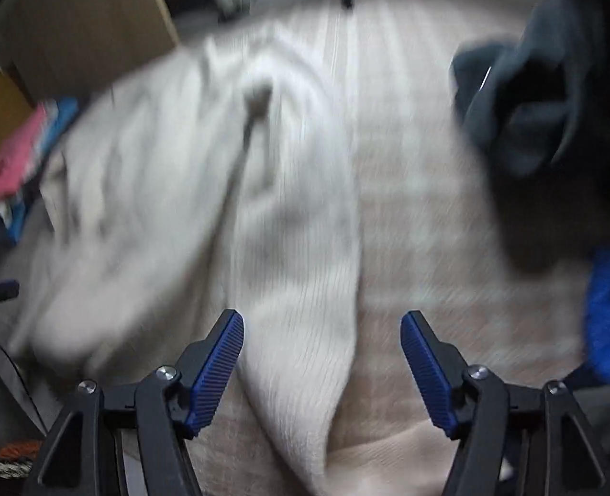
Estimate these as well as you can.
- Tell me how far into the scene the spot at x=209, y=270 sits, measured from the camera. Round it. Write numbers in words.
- Twenty-one centimetres.
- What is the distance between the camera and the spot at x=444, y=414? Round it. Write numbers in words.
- Seven centimetres.
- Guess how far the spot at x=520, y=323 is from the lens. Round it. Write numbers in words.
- Fourteen centimetres.
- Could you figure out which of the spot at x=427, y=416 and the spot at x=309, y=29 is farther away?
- The spot at x=309, y=29.
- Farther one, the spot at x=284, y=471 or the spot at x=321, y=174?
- The spot at x=321, y=174.
